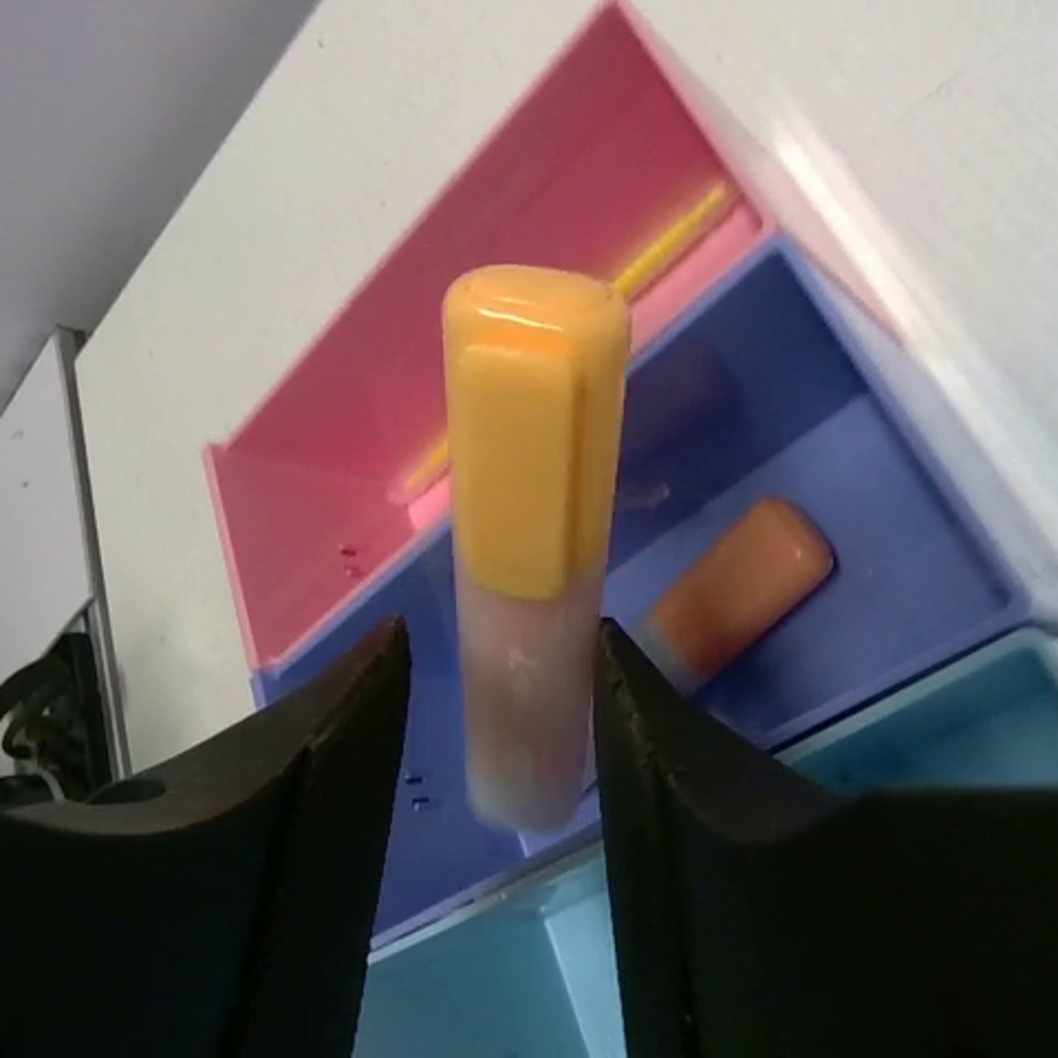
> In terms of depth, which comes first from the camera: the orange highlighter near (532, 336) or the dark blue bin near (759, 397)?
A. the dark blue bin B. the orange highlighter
B. the orange highlighter
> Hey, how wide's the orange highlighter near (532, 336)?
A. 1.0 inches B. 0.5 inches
A. 1.0 inches
